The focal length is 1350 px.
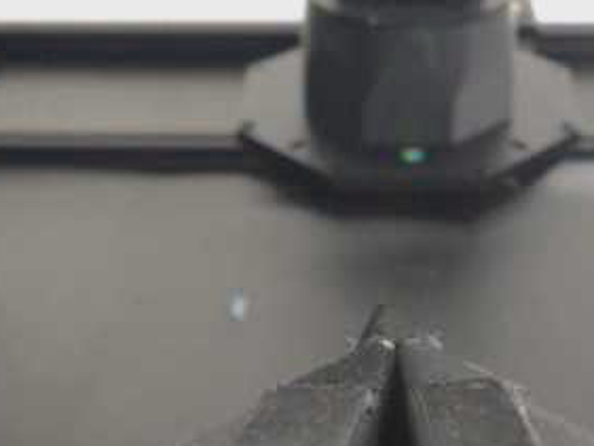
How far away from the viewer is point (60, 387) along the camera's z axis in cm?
60.9

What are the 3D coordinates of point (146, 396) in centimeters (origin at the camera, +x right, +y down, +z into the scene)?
(-6.6, 7.6, 59.8)

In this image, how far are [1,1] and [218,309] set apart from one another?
697 millimetres

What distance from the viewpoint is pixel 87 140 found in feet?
2.72

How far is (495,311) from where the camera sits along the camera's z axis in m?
0.65

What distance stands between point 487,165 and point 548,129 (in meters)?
0.06

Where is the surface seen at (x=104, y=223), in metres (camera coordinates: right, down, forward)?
(-0.106, 0.000, 0.757)

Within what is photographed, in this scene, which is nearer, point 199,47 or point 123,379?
point 123,379

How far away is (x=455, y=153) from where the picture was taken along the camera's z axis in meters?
0.77

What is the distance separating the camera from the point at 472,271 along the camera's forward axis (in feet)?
2.26

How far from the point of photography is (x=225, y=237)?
28.92 inches

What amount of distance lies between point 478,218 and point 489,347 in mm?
137

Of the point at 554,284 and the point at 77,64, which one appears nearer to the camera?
the point at 554,284

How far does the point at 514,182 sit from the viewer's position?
0.77m

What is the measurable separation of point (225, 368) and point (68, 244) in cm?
16.0

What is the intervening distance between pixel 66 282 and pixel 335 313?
0.467 feet

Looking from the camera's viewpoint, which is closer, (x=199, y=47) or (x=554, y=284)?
(x=554, y=284)

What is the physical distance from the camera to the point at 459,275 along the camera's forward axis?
2.250 feet

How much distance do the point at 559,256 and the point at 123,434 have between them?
10.14 inches

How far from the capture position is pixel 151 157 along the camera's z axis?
0.82 meters

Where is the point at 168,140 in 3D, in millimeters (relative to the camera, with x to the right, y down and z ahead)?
(-77, -49, 824)
